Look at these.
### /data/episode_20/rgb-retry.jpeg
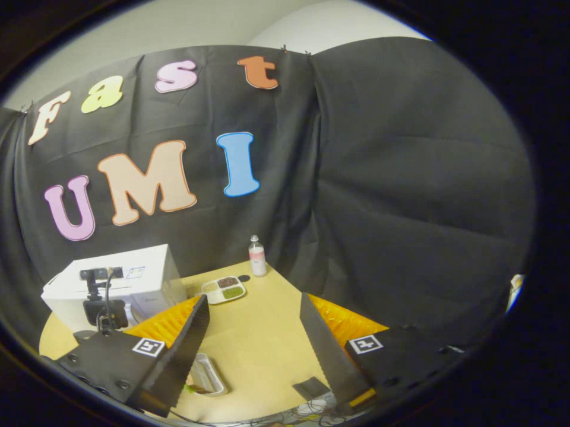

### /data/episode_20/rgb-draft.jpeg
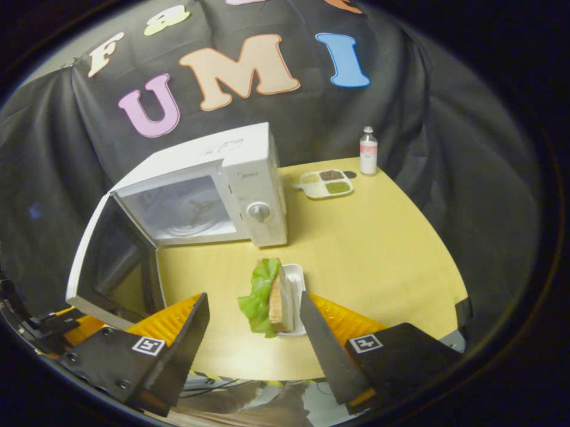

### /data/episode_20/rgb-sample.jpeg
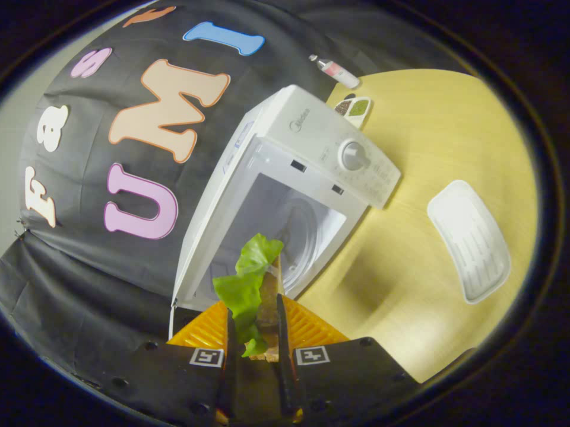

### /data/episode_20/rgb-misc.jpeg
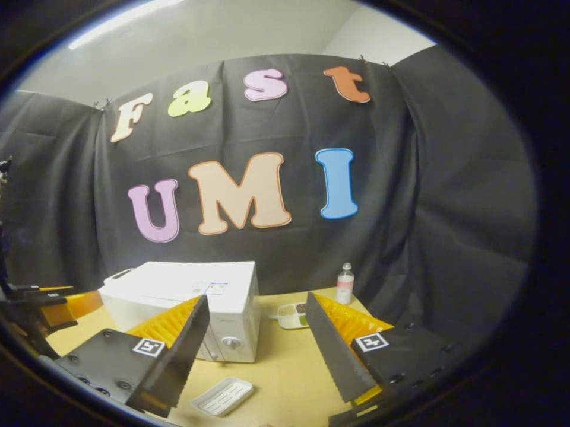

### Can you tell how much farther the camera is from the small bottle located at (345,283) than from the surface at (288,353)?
Depth difference is 21.4 centimeters.

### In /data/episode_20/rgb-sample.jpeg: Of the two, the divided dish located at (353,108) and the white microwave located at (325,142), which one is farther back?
Farther: the divided dish

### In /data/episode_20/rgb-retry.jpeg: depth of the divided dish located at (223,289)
It's about 64.4 centimeters away.

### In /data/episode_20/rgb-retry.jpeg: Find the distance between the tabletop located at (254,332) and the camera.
About 44.5 centimeters from the camera.

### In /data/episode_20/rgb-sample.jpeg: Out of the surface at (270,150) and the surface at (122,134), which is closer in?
I'd say the surface at (270,150).

